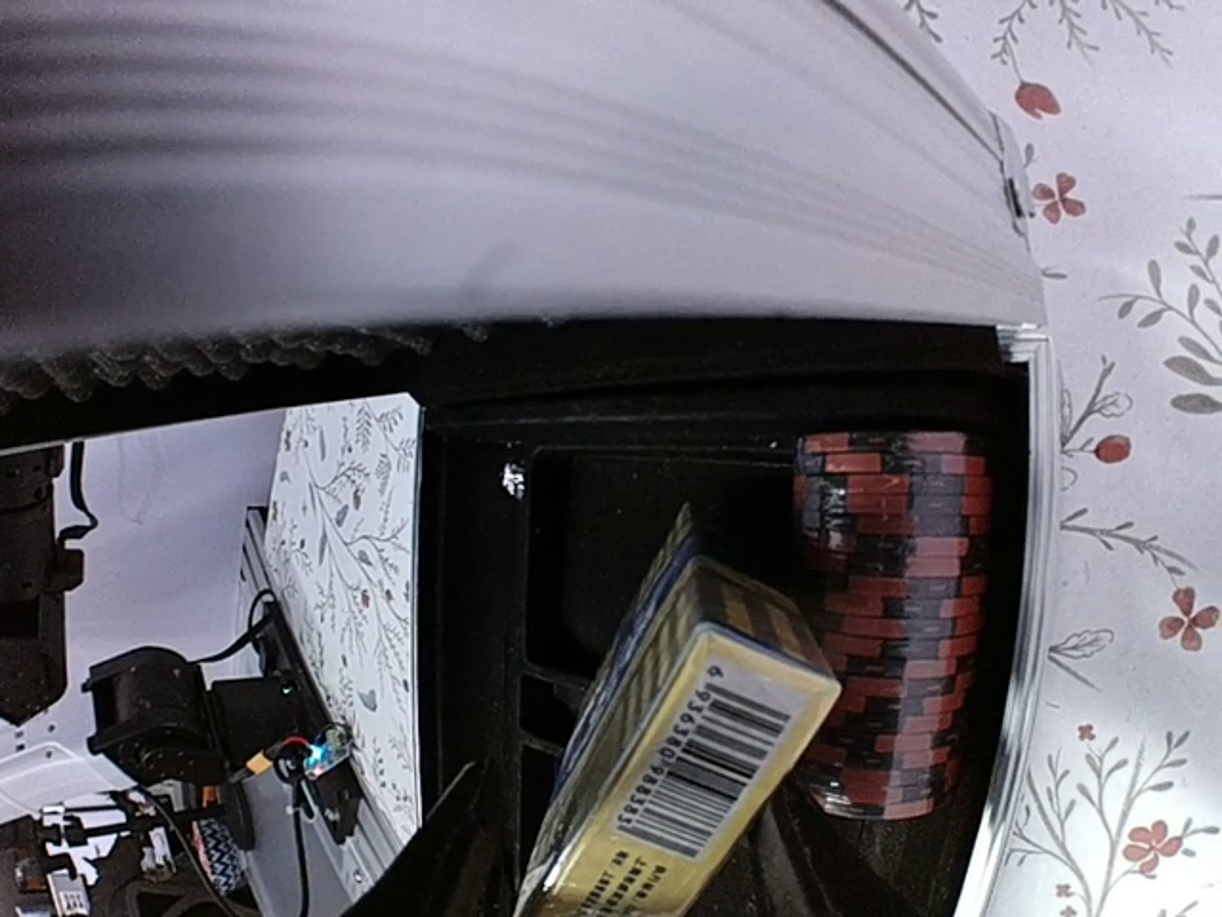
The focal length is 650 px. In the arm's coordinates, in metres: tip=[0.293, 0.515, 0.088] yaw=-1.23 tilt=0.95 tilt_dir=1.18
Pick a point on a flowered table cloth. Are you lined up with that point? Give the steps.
Flowered table cloth: at (1104, 90)
Where the gripper would land if it went straight down: (623, 789)
Error right in the image ≈ 0.084 m
Error up in the image ≈ 0.132 m
Image right, in the arm's axes = (cos(yaw), sin(yaw)) = (cos(-1.23), sin(-1.23)) = (0.334, -0.942)
Image up, in the arm's axes = (-sin(yaw), cos(yaw)) = (0.942, 0.334)
Move = error right * image right + error up * image up = 0.084 * (0.334, -0.942) + 0.132 * (0.942, 0.334) = (0.152, -0.035) m
New position = tip + move = (0.293, 0.515) + (0.152, -0.035) = (0.445, 0.480) m
Length of the move = sqrt(0.152^2 + (-0.035)^2) = 0.156 m
Lined up (within 0.02 m)? 0.156 >= 0.02, so no
